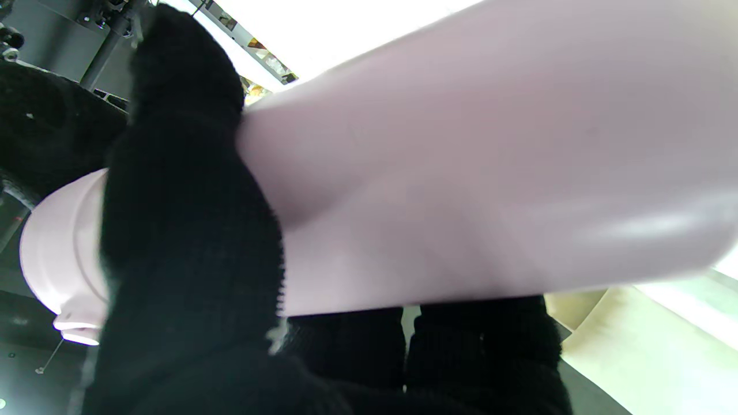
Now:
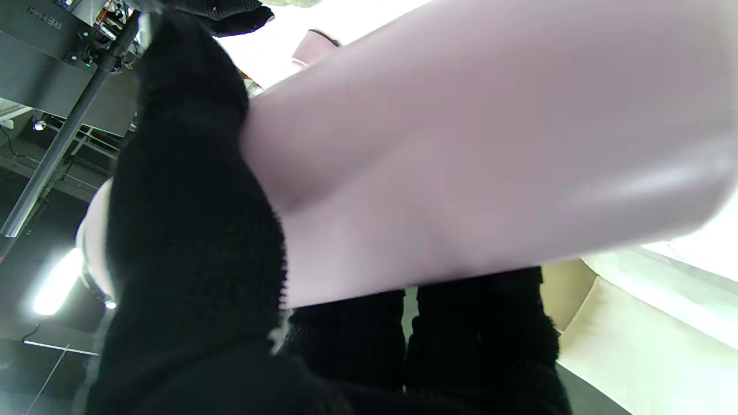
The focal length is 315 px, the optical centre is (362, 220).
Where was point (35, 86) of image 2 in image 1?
[48, 47]
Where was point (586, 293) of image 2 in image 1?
[602, 293]
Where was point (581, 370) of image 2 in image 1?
[589, 371]
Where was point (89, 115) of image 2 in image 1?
[101, 80]
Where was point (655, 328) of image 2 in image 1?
[673, 334]
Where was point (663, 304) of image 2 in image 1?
[684, 310]
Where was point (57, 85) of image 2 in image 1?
[69, 46]
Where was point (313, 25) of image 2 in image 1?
out of view
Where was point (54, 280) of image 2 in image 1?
hidden
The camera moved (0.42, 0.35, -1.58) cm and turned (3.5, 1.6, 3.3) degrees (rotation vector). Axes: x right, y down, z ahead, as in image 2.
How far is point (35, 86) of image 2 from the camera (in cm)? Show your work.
Same point in image 1: (48, 47)
Lens distortion: too large to triangulate
Depth by eye ≈ 81.8 cm
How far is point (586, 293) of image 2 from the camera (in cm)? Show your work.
Same point in image 1: (602, 293)
Lens distortion: small
Without the rotation = (602, 293) rotated by (-3.5, -1.6, -3.3) degrees = (596, 298)
Shift in x = 596 - 586 = 10 px
Pixels from centre = 596 - 362 = 234 px
Depth = (focal length × move right - pixels from centre × move ahead) / shift = (315 × 0.42 - 234 × (-1.58)) / 10 = (132.3 - (-369.72)) / 10 = 502.02 / 10 = 50.2 cm
